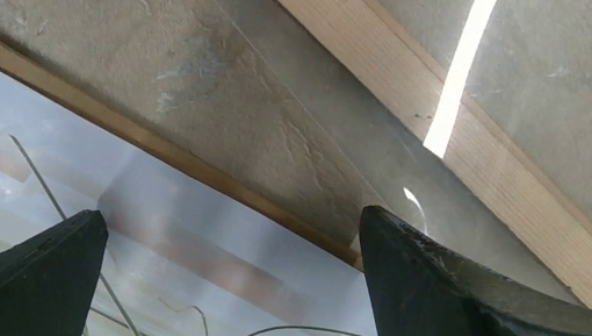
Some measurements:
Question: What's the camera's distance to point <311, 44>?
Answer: approx. 14 cm

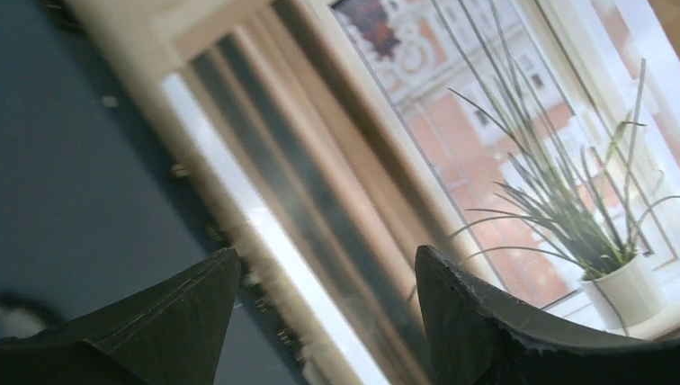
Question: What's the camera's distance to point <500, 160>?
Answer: approx. 26 cm

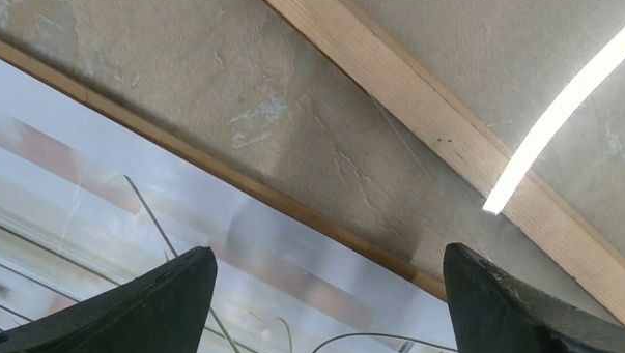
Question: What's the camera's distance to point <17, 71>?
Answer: approx. 16 cm

